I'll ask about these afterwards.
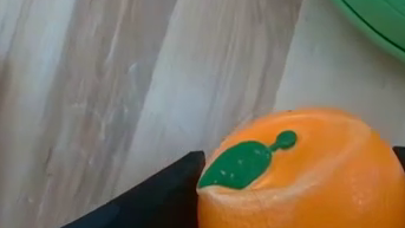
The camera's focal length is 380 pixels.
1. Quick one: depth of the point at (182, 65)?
13.6 cm
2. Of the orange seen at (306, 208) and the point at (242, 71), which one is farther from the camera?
The point at (242, 71)
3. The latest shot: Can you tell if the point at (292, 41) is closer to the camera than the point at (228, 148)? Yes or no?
No
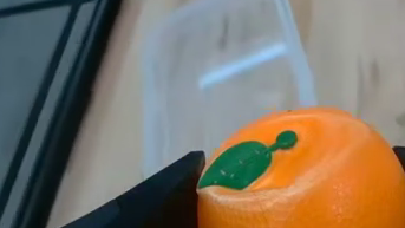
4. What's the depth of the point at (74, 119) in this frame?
39.3 cm
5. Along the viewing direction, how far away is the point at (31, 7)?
227.8 cm
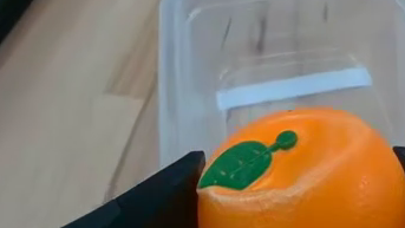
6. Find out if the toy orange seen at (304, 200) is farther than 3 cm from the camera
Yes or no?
Yes
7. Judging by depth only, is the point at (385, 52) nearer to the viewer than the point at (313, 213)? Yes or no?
No
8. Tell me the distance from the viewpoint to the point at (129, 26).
23.3 cm
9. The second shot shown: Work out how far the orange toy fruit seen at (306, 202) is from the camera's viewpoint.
7.3 cm
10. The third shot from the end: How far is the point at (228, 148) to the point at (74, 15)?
8.6 cm
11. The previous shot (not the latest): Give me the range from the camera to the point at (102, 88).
40.5 cm
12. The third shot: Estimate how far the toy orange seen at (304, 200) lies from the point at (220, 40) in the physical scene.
15.9 cm
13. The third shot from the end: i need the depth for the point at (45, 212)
14.0 cm
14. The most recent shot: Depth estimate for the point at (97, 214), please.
7.3 cm
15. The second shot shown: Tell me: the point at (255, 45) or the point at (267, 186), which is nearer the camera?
The point at (267, 186)
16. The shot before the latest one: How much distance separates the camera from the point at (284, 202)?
7.4 cm
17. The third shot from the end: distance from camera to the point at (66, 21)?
14.5 cm
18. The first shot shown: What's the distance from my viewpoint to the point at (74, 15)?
14.5 cm
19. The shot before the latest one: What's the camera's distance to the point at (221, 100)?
32.0 cm
